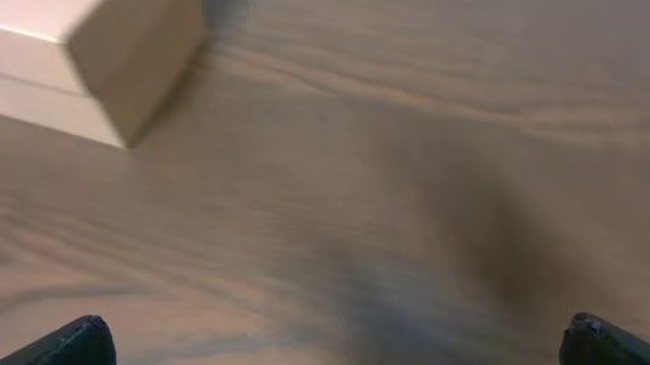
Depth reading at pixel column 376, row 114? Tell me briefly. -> Close to 35.2 centimetres.
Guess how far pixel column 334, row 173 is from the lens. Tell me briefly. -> Somewhere near 32.2 centimetres.
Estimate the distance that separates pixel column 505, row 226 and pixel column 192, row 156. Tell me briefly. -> Straight line: 22.0 centimetres.
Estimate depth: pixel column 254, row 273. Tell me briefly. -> Roughly 28.2 centimetres.
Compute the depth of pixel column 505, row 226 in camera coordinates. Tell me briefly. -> About 30.0 centimetres.
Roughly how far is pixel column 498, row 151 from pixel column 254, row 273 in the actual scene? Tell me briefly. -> About 19.3 centimetres, straight-line.
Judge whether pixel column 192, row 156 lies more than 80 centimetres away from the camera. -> No.
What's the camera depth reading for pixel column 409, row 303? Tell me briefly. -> Roughly 27.2 centimetres from the viewpoint.
